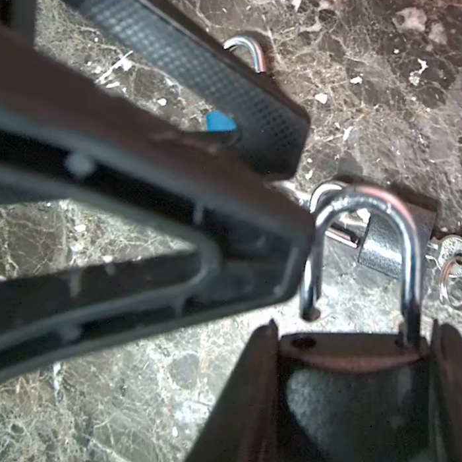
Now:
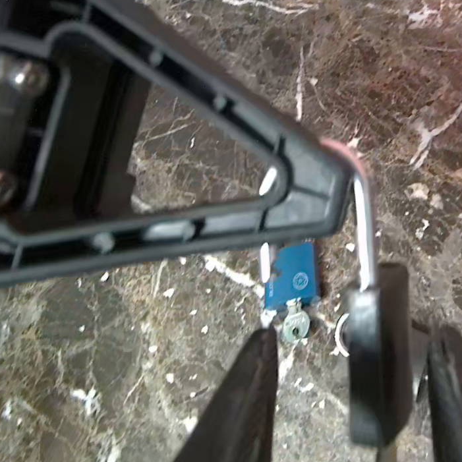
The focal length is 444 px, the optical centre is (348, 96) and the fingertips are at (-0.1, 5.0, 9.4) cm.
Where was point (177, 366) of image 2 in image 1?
[115, 247]
